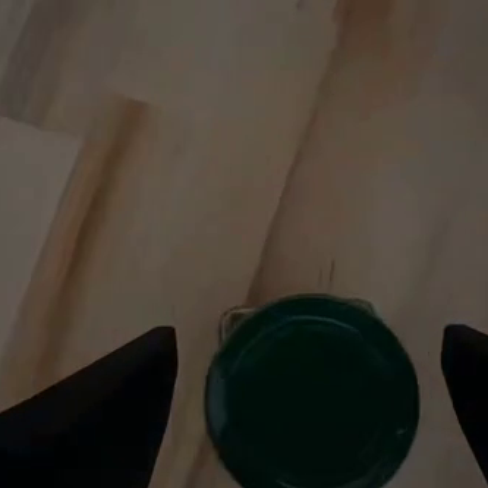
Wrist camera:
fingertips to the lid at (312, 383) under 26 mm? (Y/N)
Y
